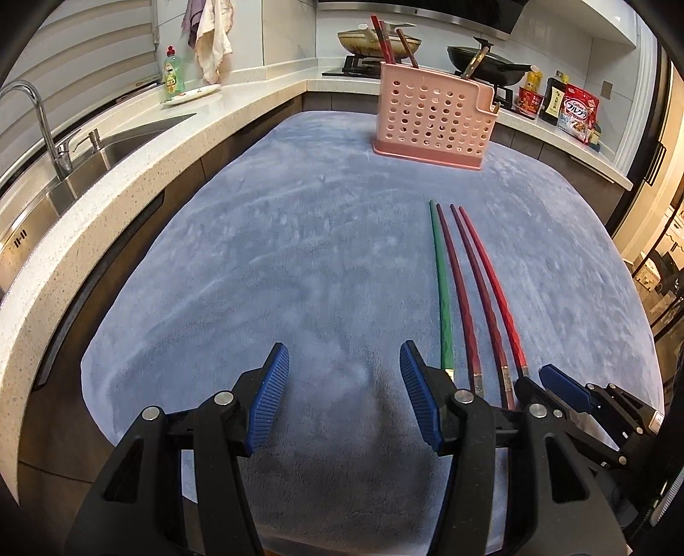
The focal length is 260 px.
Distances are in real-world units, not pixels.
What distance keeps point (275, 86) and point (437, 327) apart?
2.278 ft

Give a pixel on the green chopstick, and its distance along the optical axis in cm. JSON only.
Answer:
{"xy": [440, 278], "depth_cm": 21.6}

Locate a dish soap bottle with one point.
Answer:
[173, 73]

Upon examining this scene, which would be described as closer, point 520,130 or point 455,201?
point 455,201

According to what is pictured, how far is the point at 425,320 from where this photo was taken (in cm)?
19.0

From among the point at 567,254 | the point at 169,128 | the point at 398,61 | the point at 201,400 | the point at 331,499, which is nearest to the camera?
the point at 331,499

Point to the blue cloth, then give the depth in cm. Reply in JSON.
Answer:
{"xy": [299, 257], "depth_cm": 22.5}

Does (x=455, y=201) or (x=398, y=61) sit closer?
(x=455, y=201)

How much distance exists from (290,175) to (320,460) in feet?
1.012

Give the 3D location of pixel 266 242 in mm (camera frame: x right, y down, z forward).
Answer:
(-71, -33, 235)

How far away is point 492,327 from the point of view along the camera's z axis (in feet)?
0.605

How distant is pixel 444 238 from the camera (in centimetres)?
25.2

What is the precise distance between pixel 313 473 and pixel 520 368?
0.165 meters

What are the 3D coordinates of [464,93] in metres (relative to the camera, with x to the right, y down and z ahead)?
(0.171, -0.257, 0.273)

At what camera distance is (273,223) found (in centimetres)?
25.3

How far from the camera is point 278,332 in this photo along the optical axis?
0.588 feet

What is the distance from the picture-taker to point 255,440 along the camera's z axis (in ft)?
0.218

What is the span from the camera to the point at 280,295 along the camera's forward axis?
19.9 centimetres

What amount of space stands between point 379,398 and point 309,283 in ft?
0.340

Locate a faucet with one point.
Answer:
(47, 135)

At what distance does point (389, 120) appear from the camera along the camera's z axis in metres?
0.327
